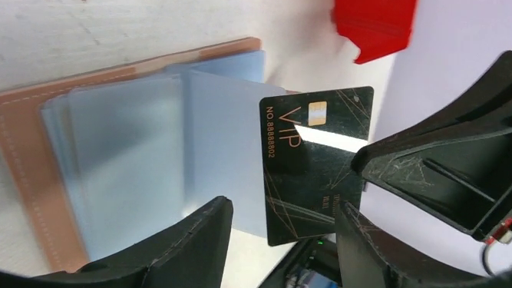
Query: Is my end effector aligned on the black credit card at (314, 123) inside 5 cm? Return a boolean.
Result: True
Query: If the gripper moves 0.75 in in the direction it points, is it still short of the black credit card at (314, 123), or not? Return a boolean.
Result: True
